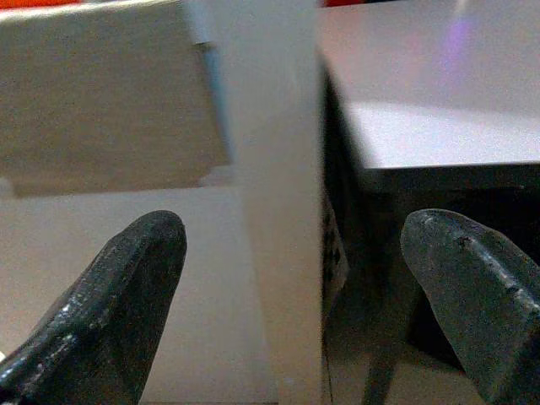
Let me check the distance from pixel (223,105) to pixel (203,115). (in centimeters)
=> about 2.3 cm
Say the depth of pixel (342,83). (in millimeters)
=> about 331 mm
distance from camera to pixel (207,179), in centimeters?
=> about 39.0 cm
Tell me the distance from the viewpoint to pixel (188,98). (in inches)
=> about 13.0 in
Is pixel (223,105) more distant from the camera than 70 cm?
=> no
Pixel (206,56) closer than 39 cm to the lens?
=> yes
